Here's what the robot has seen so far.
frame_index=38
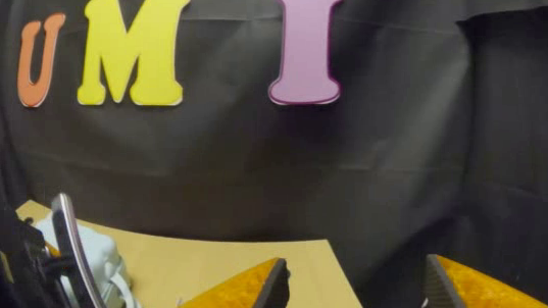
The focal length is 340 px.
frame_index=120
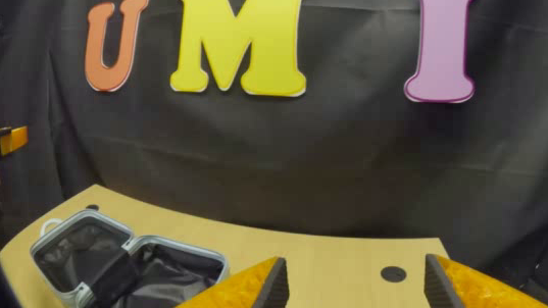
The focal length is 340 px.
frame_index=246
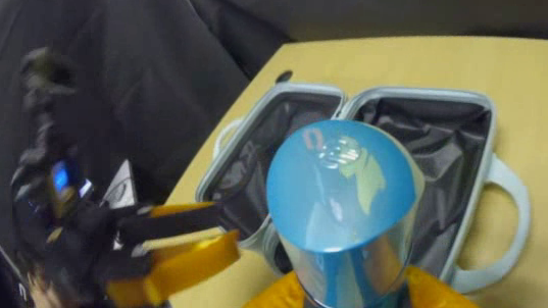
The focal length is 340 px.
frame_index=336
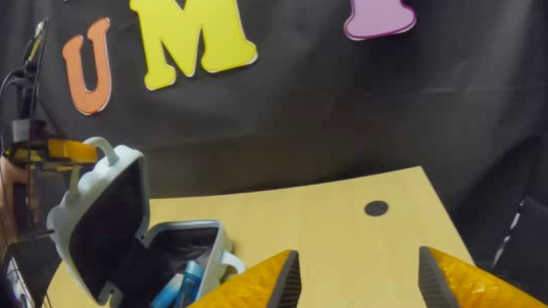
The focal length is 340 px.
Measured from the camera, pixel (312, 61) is 27.8 inches away.
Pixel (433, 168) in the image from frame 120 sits 26.7 inches from the camera.
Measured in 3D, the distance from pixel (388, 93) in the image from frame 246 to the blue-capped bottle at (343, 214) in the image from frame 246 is 15.8 inches.
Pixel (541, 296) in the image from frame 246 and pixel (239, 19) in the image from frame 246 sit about 29.8 inches from each other.
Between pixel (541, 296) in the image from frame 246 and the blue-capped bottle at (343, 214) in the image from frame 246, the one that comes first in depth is the blue-capped bottle at (343, 214) in the image from frame 246.
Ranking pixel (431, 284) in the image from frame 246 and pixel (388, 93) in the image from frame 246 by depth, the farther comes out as pixel (388, 93) in the image from frame 246.
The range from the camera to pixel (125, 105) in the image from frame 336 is 31.9 inches.
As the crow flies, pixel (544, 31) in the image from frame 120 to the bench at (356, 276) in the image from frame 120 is 29.3 inches.
